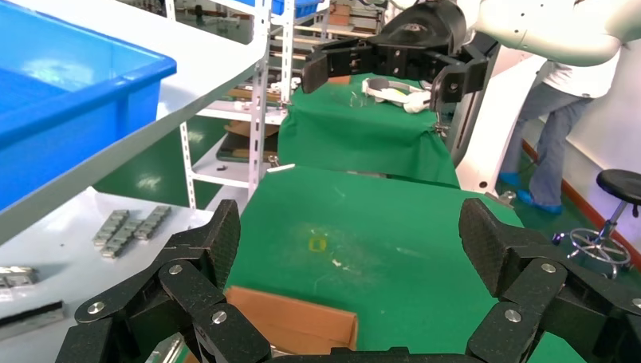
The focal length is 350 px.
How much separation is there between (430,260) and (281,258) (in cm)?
27.3

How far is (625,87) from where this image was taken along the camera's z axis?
2.290m

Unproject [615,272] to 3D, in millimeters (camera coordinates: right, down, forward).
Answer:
(1585, 489, 1821)

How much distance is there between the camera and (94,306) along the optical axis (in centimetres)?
9.2

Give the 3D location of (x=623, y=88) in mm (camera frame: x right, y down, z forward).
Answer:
(2049, -631, 2306)

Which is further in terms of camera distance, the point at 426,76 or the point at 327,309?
the point at 327,309

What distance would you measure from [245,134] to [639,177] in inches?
83.01

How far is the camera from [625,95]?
2278 mm

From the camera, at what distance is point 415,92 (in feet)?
4.742

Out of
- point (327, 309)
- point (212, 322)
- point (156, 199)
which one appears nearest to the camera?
point (212, 322)

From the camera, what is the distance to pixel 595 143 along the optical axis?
2454 millimetres

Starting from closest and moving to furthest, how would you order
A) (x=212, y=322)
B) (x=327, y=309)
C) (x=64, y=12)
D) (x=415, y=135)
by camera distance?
(x=212, y=322), (x=327, y=309), (x=64, y=12), (x=415, y=135)

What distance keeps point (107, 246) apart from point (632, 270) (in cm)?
256.3

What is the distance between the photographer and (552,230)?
2255 millimetres

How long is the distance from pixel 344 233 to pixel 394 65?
1.347 ft

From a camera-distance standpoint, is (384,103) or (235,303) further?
(384,103)

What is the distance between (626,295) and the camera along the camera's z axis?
0.302 feet

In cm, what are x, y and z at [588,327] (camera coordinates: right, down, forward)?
(7.6, 4.1, 9.5)

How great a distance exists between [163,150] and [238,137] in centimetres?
96.5

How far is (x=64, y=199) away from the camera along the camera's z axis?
0.257 m

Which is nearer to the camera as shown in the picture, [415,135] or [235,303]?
[235,303]

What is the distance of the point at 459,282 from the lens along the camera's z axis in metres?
0.592

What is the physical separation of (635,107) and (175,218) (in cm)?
279.4
